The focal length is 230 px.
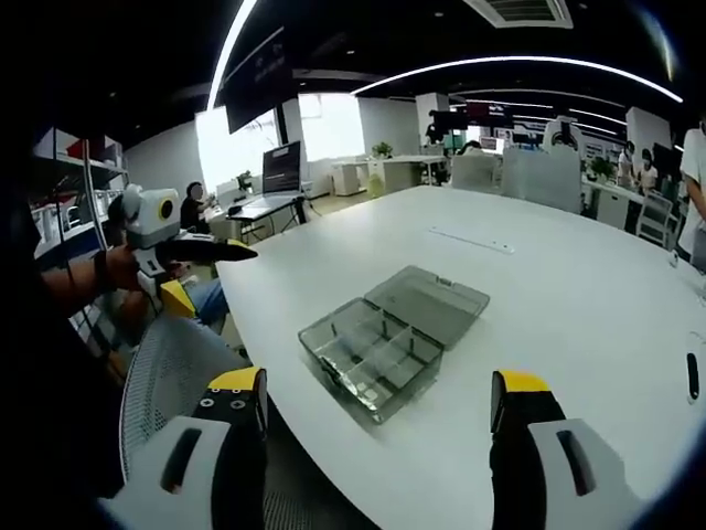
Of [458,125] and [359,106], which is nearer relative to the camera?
[458,125]

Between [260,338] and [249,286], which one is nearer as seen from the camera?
[260,338]

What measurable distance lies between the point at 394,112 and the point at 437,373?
6.650 meters

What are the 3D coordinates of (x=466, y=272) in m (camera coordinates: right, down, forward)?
(0.199, 0.005, 0.467)

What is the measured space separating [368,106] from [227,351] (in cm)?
614.5

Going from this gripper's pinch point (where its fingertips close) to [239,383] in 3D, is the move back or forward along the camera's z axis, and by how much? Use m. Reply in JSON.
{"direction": "back", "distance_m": 0.043}

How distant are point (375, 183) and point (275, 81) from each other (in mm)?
3827

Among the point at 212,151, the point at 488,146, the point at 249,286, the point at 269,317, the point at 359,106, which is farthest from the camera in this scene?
the point at 359,106

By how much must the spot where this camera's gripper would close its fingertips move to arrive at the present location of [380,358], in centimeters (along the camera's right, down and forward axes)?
(-0.2, 5.1, 13.7)

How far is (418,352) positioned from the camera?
0.957ft

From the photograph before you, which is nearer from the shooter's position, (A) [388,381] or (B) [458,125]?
(A) [388,381]

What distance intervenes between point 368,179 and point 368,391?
4.551 m

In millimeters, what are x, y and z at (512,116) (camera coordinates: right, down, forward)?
(1864, -2036, 2173)

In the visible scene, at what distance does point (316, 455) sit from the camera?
188mm

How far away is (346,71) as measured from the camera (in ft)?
11.061

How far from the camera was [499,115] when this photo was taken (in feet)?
7.338

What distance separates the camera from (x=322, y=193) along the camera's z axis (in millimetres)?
4970

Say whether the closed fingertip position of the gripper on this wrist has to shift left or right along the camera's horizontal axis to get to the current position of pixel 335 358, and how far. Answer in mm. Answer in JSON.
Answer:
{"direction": "left", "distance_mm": 59}

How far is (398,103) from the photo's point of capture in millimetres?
5206

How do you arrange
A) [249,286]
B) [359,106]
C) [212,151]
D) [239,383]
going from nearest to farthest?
1. [239,383]
2. [249,286]
3. [212,151]
4. [359,106]

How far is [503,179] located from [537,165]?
0.219 meters

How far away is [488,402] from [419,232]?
1.778 feet

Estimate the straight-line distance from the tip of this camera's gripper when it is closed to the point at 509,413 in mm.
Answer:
74

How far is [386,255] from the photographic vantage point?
1.904ft

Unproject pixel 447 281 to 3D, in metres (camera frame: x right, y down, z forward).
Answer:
(0.124, 0.019, 0.370)

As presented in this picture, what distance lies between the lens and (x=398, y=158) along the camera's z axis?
13.709ft

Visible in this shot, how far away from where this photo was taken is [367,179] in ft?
15.398
